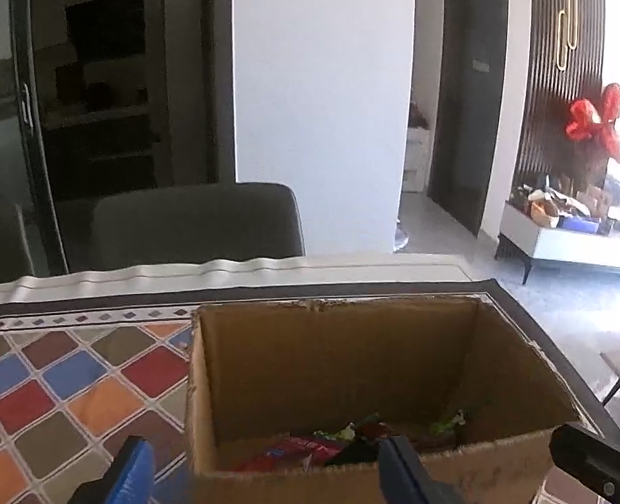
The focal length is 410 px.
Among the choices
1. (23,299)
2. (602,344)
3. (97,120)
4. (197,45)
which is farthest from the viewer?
(97,120)

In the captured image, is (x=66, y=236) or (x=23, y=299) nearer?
(x=23, y=299)

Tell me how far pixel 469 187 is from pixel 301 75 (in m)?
2.244

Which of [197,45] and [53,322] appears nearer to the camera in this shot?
[53,322]

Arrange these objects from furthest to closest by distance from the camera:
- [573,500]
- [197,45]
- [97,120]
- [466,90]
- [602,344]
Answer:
[466,90] → [97,120] → [602,344] → [197,45] → [573,500]

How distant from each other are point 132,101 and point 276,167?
222.6 cm

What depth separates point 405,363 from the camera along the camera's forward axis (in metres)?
0.331

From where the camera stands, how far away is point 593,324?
77.17 inches

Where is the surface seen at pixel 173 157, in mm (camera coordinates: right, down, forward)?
(-515, -385, 1529)

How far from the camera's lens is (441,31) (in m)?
3.028

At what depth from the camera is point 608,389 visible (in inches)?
57.94

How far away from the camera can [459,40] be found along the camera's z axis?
3009 millimetres

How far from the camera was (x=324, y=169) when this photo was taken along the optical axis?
1430 millimetres

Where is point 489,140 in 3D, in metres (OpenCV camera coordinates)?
(1.313, -0.858, 2.772)

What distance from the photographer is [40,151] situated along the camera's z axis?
127.1 centimetres

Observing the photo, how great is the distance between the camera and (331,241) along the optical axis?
5.107 ft

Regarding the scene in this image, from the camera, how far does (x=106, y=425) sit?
1.138 ft

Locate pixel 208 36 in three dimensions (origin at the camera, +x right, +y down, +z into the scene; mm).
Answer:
(-302, -722, 1203)

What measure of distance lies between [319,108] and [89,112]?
2419mm

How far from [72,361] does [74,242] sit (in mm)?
2224

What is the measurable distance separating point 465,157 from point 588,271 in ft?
4.287

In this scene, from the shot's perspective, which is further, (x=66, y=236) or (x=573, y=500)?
(x=66, y=236)

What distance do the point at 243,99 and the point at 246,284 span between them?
2.827ft
